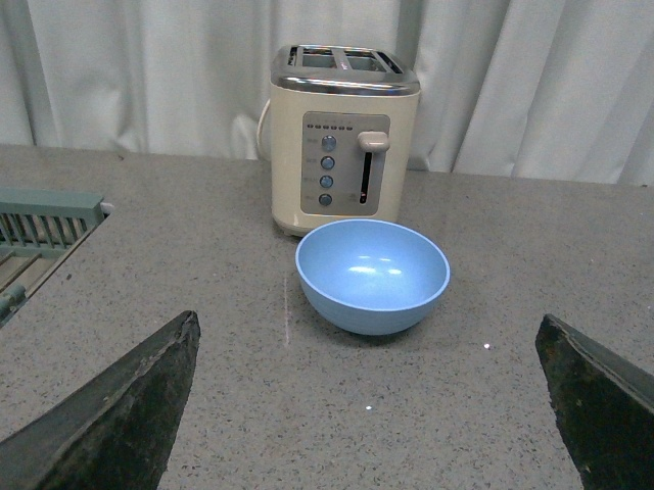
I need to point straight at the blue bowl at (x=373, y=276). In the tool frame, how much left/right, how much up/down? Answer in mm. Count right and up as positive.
39, -167
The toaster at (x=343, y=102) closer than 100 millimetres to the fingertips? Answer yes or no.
no
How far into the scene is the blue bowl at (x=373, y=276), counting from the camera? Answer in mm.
423
